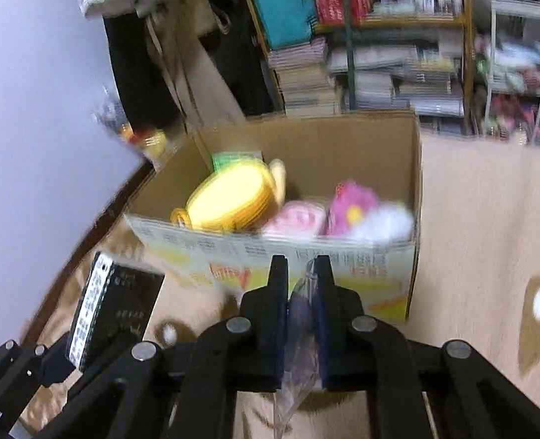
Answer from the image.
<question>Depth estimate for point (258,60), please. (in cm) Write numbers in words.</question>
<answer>One hundred four centimetres.</answer>
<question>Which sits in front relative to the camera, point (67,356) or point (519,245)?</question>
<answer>Point (67,356).</answer>
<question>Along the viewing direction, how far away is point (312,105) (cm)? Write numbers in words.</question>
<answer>One hundred four centimetres.</answer>
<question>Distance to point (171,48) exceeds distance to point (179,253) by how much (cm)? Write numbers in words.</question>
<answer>Sixty centimetres.</answer>
